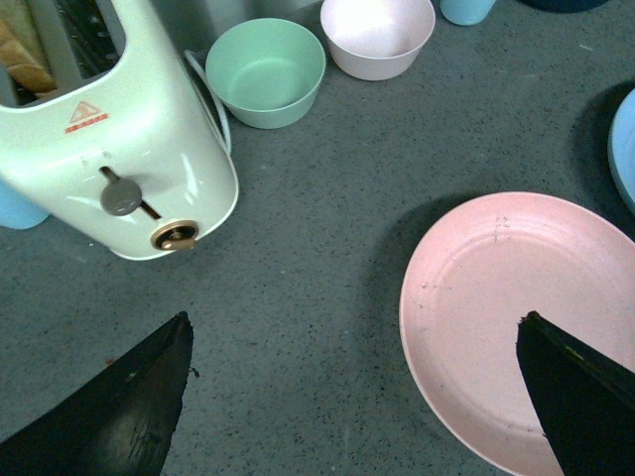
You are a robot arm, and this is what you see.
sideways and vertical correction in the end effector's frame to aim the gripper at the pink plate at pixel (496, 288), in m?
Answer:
It's 0.148 m right and 0.136 m down in the gripper's frame.
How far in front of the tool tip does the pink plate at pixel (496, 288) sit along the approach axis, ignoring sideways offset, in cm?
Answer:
Looks like 20.1 cm.
